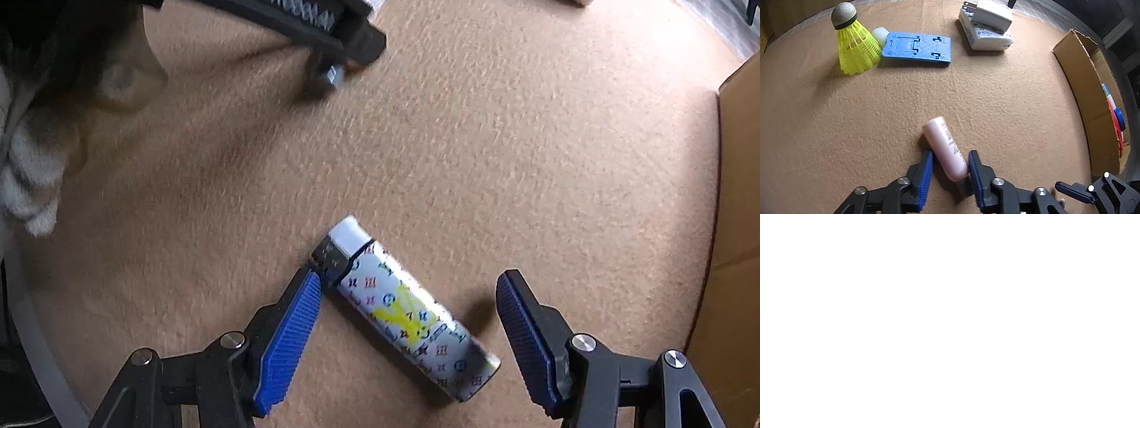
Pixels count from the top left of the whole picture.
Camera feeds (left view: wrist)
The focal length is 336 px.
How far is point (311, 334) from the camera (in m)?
0.119
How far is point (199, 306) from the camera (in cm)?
12.0
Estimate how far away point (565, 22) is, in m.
0.175
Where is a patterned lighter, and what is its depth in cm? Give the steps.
Position in the image: (405, 309)
Edges: (380, 336), (426, 289)
Size in pixels = √((426 - 380)² + (336 - 289)²) = 66 px
True size ≈ 2.3 cm
Depth = focal length · true size / size in pixels = 336 · 2.3 / 66 = 11.7 cm
